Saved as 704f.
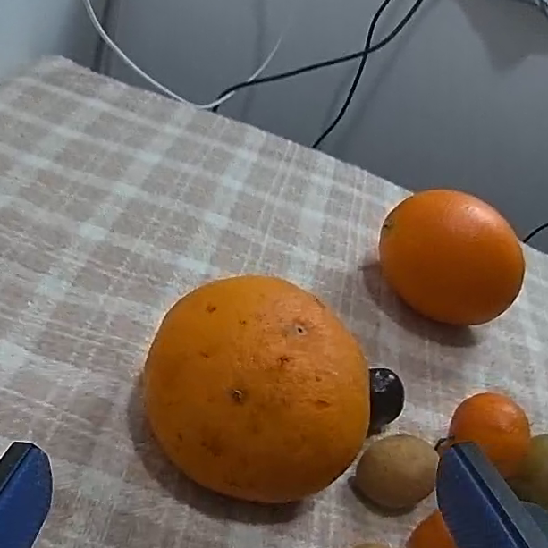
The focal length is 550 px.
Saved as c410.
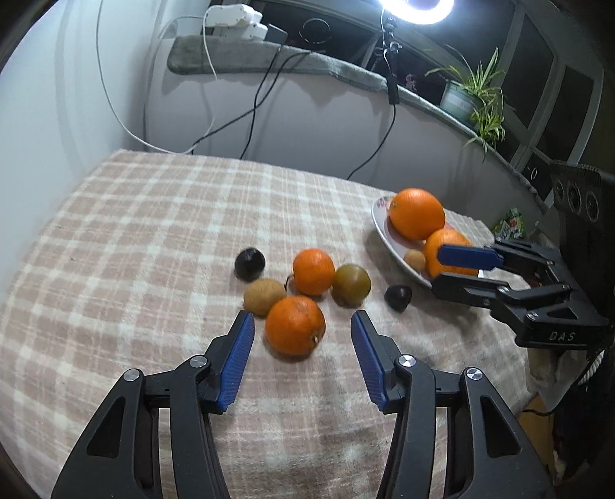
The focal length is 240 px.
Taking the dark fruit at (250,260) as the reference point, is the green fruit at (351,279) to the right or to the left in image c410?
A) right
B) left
A) right
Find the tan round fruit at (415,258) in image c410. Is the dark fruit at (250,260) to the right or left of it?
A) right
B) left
B) left
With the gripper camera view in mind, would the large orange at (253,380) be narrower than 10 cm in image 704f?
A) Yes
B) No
A) Yes
